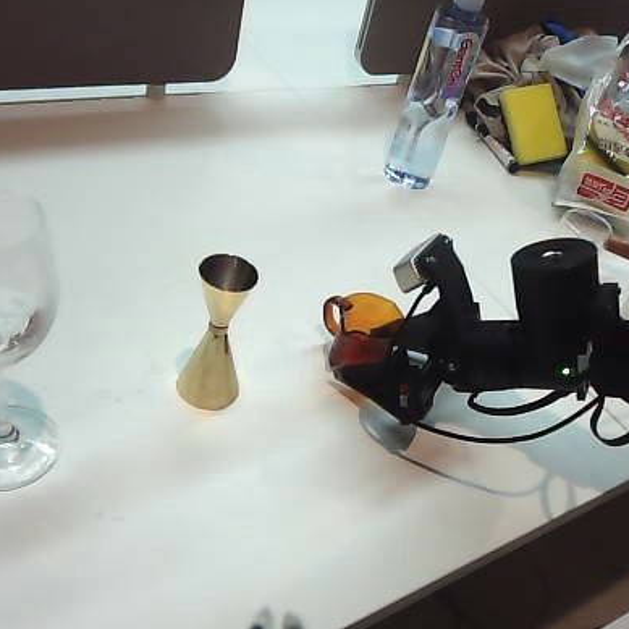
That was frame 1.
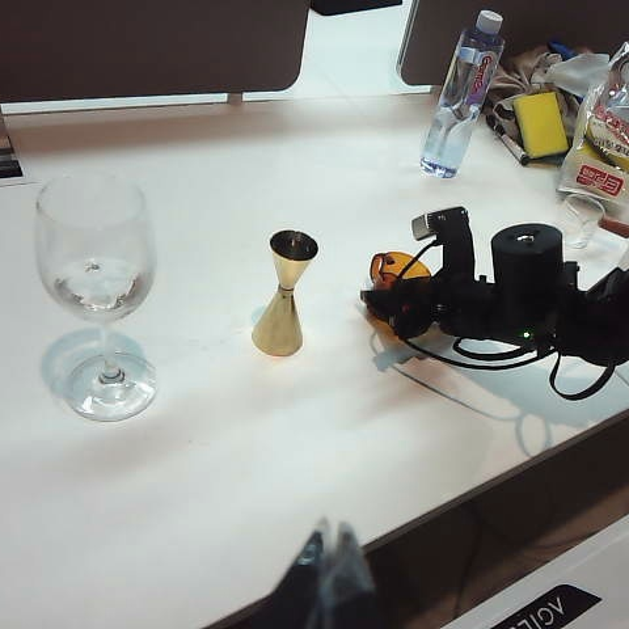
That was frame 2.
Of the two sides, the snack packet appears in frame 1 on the right.
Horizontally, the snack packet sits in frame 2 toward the right.
